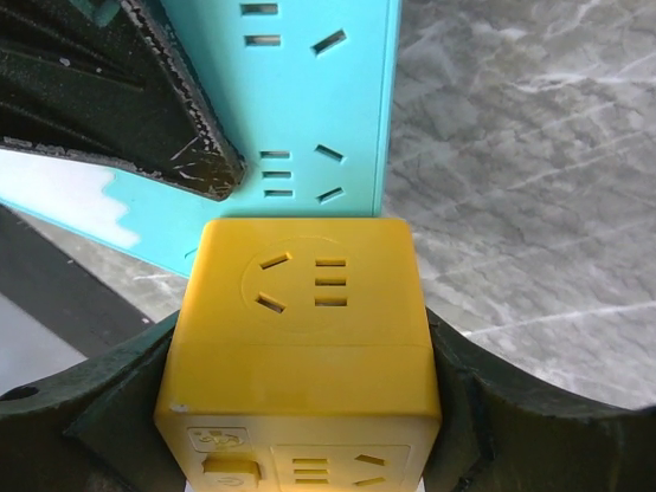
1. nearer the camera? the surface at (x=245, y=491) or the surface at (x=548, y=150)
A) the surface at (x=548, y=150)
B) the surface at (x=245, y=491)
B) the surface at (x=245, y=491)
2. Let me check the distance from the surface at (x=394, y=243) to the surface at (x=251, y=396).
A) 8.4 cm
B) 5.3 cm
B) 5.3 cm
3. For the log: distance between the surface at (x=261, y=193) and the surface at (x=245, y=491)?
A) 15.0 cm
B) 58.3 cm
C) 29.5 cm
D) 7.6 cm
D) 7.6 cm
4. depth from camera for the surface at (x=56, y=135)
A) 44.8 cm
B) 4.8 cm
C) 10.2 cm
D) 21.3 cm
C) 10.2 cm
5. The surface at (x=394, y=243) or the surface at (x=251, y=396): which one is nearer the camera?
A) the surface at (x=394, y=243)
B) the surface at (x=251, y=396)
B) the surface at (x=251, y=396)
